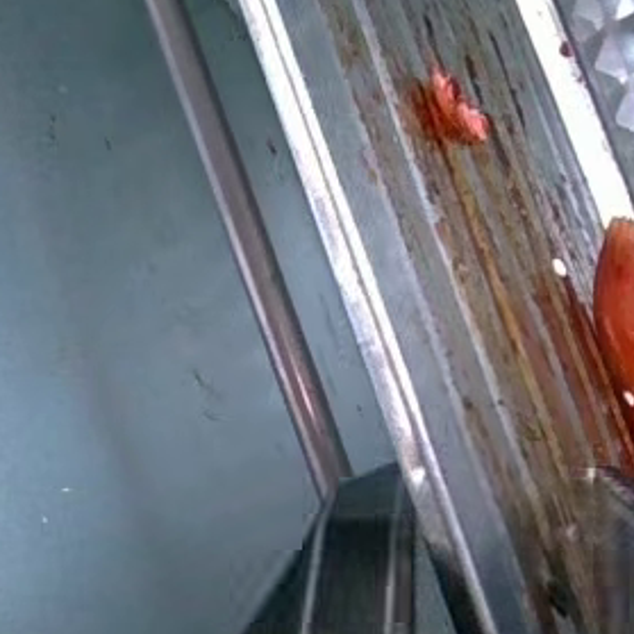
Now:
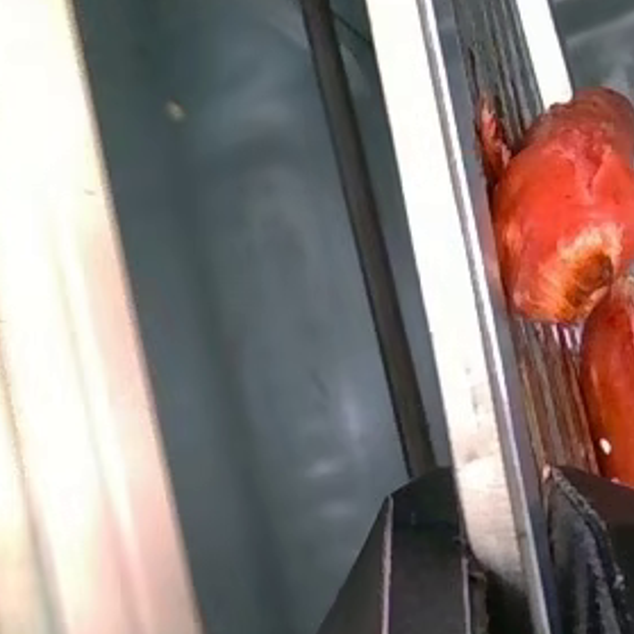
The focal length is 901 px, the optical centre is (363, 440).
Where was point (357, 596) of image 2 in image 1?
on the gripper
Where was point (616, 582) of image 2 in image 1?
on the gripper
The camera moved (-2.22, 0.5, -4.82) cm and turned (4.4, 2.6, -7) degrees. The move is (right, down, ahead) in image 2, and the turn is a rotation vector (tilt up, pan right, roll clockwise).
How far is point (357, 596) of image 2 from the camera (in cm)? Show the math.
Same point in image 1: it moves with the camera, so can't triangulate
Estimated depth ≈ 7.2 cm
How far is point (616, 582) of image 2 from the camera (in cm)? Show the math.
Same point in image 1: it moves with the camera, so can't triangulate
Estimated depth ≈ 7.0 cm
